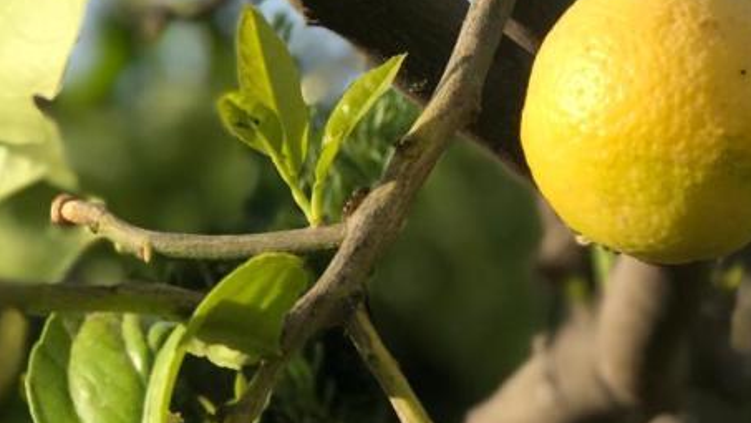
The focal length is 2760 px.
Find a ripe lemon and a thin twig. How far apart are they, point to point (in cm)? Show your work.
Ripe lemon: at (670, 115), depth ≈ 55.0 cm
Thin twig: at (188, 239), depth ≈ 54.8 cm
Offset across the image ≈ 9.9 cm
Depth offset = 55.0 − 54.8 = 0.2 cm
Straight-line distance = √(offset across the image² + depth offset²) = √(9.9² + 0.2²) = 9.9 cm
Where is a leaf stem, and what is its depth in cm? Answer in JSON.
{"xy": [398, 395], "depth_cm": 57.6}
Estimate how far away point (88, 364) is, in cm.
64.0
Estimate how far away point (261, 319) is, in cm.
56.1
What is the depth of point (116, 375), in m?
0.638
